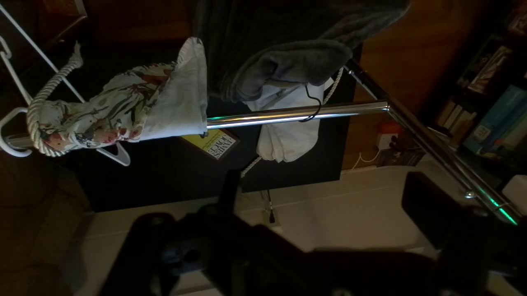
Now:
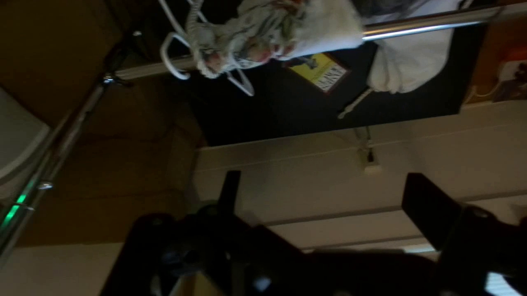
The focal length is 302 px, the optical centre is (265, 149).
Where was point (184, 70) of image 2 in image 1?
[24, 148]
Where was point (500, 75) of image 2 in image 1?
[379, 145]
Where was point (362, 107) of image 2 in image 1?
[254, 173]
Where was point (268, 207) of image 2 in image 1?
hidden
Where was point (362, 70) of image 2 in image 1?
[251, 140]
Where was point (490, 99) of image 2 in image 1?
[374, 164]
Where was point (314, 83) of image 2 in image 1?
[206, 150]
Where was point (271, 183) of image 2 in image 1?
hidden
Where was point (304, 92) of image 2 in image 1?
[197, 159]
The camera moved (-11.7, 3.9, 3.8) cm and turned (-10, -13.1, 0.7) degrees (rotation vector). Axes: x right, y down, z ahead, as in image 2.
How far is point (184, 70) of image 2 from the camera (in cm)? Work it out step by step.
Match in image 1: (24, 148)
Lens distortion: small
With the camera's turn undone = (24, 148) rotated by (10, 13.1, -0.7) degrees = (118, 100)
Parallax in x = 118 - 184 = -66 px
Pixels from centre = 118 - 265 = -147 px
Depth = (focal length * move right - pixels from centre * move ahead) / parallax = (302 * (-11.7) - (-147) * 3.8) / (-66) = (-3533.4 - (-558.6)) / (-66) = -2974.8 / (-66) = 45.1 cm
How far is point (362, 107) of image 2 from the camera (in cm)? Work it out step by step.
Match in image 1: (254, 173)
Lens distortion: small
With the camera's turn undone = (254, 173) rotated by (10, 13.1, -0.7) degrees = (324, 120)
Parallax in x = 324 - 362 = -38 px
Pixels from centre = 324 - 265 = 59 px
Depth = (focal length * move right - pixels from centre * move ahead) / parallax = (302 * (-11.7) - 59 * 3.8) / (-38) = (-3533.4 - 224.2) / (-38) = -3757.6 / (-38) = 98.9 cm
